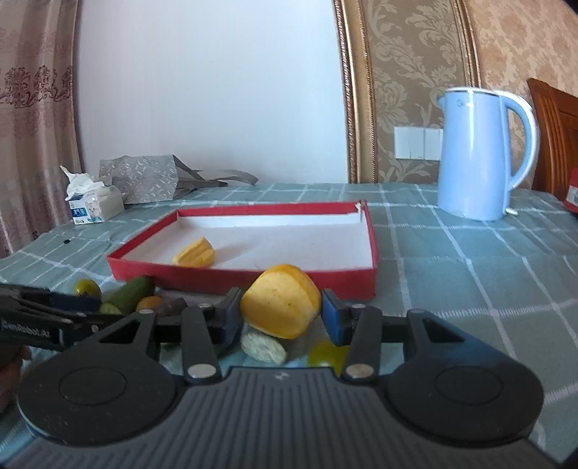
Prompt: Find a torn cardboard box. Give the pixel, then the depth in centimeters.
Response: I can't spot any torn cardboard box.

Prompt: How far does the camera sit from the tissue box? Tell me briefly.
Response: Looking through the camera, the tissue box is about 54.4 cm away.

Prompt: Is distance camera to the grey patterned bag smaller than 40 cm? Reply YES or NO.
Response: NO

